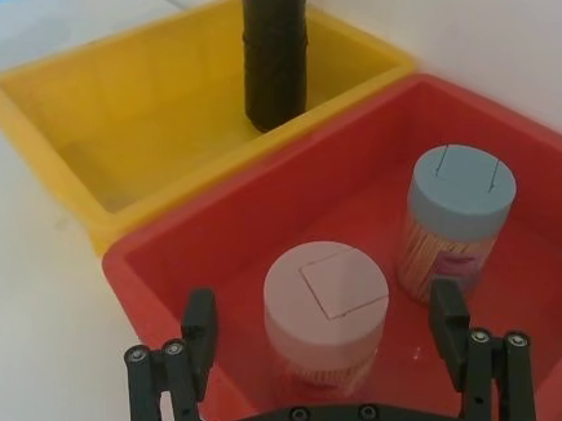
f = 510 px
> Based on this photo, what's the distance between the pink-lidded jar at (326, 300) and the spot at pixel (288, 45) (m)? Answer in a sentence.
Measured in 3D, the distance from the pink-lidded jar at (326, 300) to the spot at pixel (288, 45) is 0.199 m.
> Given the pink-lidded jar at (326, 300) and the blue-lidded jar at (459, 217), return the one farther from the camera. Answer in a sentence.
In terms of distance to the camera, between the pink-lidded jar at (326, 300) and the blue-lidded jar at (459, 217) the larger belongs to the blue-lidded jar.
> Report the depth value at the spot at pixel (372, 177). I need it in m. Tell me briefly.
The depth of the spot at pixel (372, 177) is 0.345 m.
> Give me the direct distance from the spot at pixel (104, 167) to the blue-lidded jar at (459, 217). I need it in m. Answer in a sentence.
From the spot at pixel (104, 167) to the blue-lidded jar at (459, 217) it is 0.253 m.
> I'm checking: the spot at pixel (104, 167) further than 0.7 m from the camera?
No.
